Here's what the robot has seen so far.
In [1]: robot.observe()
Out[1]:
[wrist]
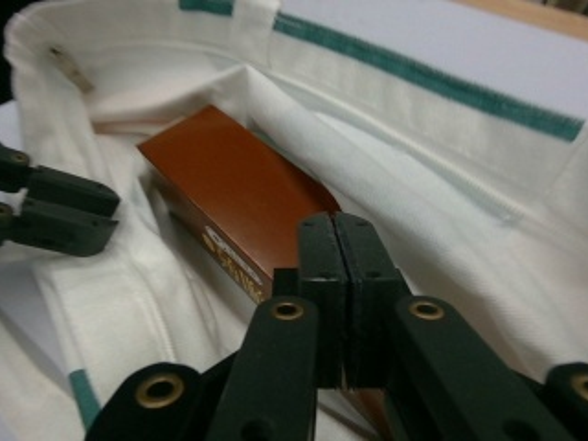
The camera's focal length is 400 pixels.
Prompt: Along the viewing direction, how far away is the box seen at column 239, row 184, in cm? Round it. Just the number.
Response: 18

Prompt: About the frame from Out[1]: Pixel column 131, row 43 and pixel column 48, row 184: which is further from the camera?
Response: pixel column 131, row 43

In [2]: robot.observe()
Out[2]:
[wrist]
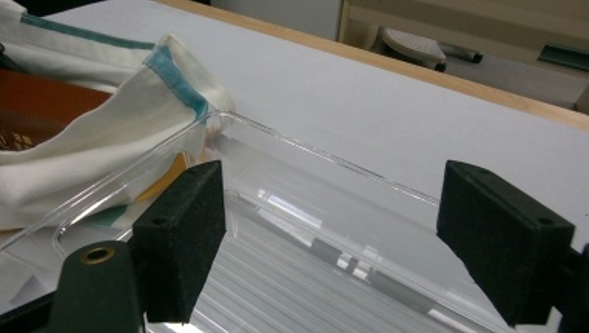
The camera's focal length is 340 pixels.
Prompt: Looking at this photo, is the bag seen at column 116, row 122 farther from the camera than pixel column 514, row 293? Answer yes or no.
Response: Yes.

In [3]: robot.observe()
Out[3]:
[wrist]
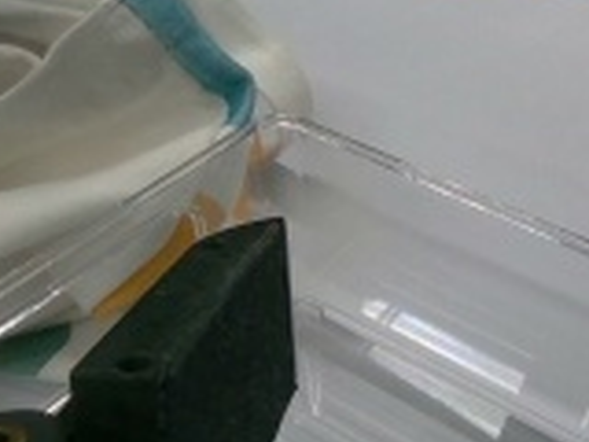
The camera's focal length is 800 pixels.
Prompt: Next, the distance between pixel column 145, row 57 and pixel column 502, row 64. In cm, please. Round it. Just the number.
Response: 23

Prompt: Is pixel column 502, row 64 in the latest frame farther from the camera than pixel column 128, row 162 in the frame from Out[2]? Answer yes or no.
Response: Yes.

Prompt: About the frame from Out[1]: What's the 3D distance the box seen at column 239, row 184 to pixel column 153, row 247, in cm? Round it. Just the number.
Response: 5

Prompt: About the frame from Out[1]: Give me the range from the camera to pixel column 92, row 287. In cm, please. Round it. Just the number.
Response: 18

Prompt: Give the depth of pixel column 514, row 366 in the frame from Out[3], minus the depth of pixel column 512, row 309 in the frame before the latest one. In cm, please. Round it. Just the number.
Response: 18

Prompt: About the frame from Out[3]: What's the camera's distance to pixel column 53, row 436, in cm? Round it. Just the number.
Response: 7

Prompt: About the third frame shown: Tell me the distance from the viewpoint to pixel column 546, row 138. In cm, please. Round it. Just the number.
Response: 35

